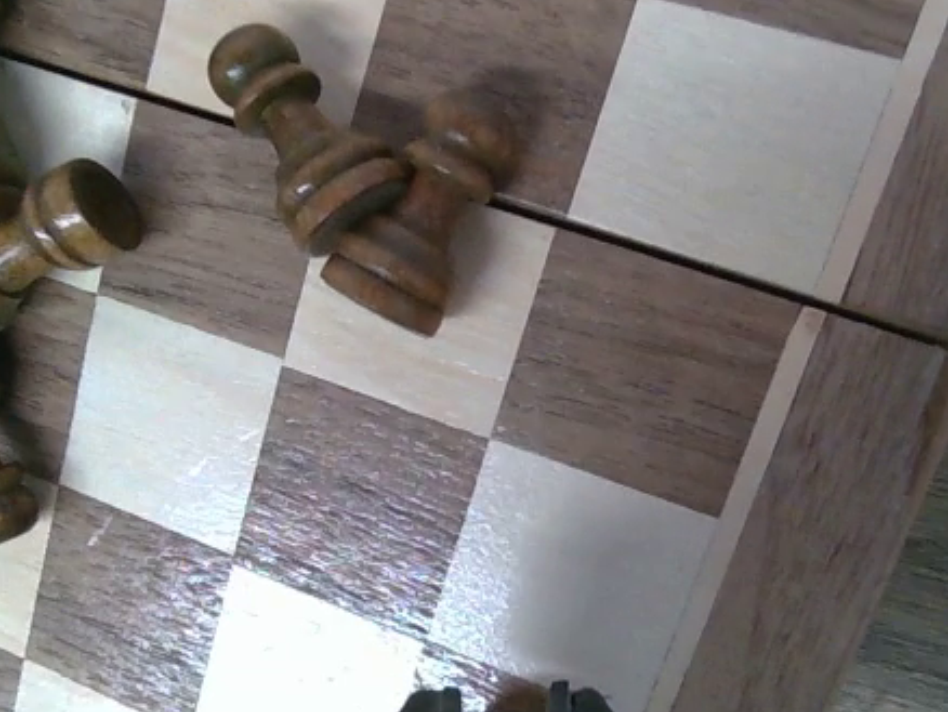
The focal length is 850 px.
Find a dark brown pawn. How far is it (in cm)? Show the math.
Pixel: (336, 174)
Edge pixels: (226, 38), (361, 218)
Span in the image = √((361 − 226)² + (218 − 38)²) = 225 px
Real span ≈ 2.8 cm
Depth = focal length × real span ÷ span in the image = 850 × 2.8 ÷ 225 = 10.6 cm
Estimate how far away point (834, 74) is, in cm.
9.6
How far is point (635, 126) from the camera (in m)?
0.101
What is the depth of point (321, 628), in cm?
12.0
